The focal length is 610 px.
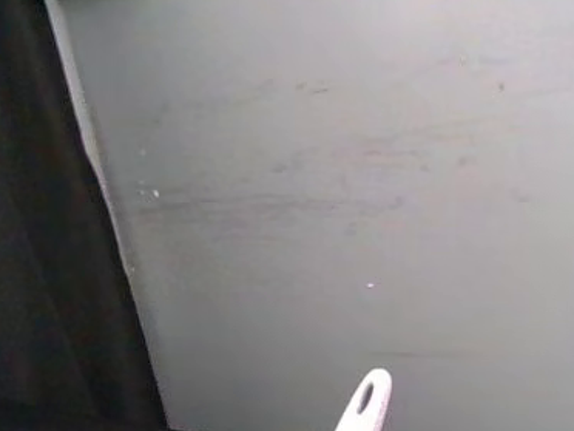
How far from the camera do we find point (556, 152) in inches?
23.77

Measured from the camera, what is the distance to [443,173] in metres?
0.671

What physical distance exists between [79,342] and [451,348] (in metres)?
0.574

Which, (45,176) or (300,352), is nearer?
(300,352)

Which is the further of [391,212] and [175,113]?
[175,113]

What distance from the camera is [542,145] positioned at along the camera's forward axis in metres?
0.610

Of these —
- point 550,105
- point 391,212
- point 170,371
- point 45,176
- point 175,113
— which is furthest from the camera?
point 170,371

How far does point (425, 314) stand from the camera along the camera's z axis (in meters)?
0.719

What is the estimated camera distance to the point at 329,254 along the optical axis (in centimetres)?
77.2

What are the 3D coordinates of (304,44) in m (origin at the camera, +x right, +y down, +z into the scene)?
(0.022, -0.197, 0.727)

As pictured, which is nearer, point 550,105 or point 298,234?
point 550,105

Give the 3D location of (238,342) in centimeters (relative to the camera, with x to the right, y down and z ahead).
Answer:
(-7.1, 18.7, 89.0)

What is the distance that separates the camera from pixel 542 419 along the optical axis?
0.669 metres

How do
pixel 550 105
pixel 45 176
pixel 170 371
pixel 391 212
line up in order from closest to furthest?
pixel 550 105 < pixel 391 212 < pixel 45 176 < pixel 170 371

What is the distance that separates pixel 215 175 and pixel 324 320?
24.6cm

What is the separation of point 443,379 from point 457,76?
356mm

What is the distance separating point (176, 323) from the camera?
3.128ft

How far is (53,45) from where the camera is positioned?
3.024 ft

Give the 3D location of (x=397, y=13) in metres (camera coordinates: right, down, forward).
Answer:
(0.118, -0.213, 0.661)

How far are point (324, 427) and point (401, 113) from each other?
0.448 meters

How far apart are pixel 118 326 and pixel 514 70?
0.674 m

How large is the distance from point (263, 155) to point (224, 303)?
9.20 inches

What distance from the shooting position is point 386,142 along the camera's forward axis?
0.699m
